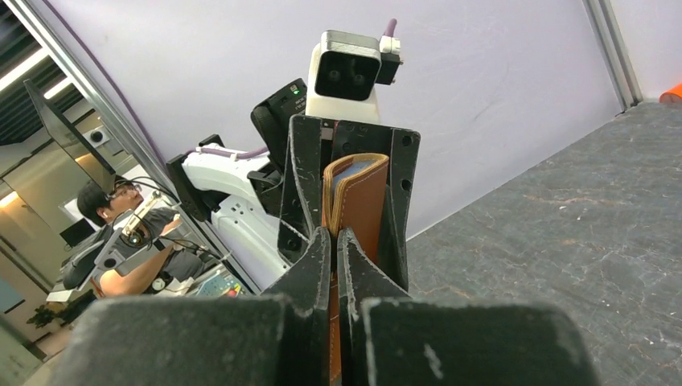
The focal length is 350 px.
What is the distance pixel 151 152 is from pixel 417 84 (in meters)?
0.62

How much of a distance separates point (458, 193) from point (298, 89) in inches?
25.57

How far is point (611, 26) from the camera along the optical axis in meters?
0.73

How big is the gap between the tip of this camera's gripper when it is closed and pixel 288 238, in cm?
10.7

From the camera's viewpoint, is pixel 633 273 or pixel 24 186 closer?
pixel 633 273

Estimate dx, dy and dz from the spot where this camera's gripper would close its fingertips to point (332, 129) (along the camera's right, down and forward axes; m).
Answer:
(-0.003, -0.064, 0.101)

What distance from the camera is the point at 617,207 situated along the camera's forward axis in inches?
20.67

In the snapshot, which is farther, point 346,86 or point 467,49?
point 467,49

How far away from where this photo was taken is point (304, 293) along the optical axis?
79mm

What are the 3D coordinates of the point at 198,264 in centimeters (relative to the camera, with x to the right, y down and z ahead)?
(-59.0, 29.2, 144.9)

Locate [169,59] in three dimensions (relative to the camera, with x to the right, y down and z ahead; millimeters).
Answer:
(-361, -287, 734)

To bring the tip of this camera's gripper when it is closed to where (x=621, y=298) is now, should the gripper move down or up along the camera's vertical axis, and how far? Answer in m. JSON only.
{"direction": "down", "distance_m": 0.106}

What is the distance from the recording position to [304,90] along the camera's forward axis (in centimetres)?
31.9

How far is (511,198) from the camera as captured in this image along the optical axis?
709 mm

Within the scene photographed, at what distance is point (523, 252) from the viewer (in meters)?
0.56

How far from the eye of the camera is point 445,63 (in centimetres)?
77.4

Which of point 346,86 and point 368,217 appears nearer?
point 368,217

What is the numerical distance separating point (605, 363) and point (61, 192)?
459.2cm

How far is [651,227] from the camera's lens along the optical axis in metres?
0.47

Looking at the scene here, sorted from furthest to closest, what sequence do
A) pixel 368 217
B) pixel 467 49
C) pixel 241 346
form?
1. pixel 467 49
2. pixel 368 217
3. pixel 241 346

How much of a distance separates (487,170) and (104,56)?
898mm

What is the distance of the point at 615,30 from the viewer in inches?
28.98

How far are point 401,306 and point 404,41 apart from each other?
81.2 cm

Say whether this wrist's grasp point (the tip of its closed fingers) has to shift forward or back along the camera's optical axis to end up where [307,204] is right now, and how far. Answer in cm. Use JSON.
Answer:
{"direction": "forward", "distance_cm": 6.5}

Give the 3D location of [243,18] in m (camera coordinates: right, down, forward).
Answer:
(-0.199, -0.363, 0.716)

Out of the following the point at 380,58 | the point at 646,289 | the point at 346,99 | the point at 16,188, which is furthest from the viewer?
the point at 16,188

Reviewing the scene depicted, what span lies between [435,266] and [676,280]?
33.9cm
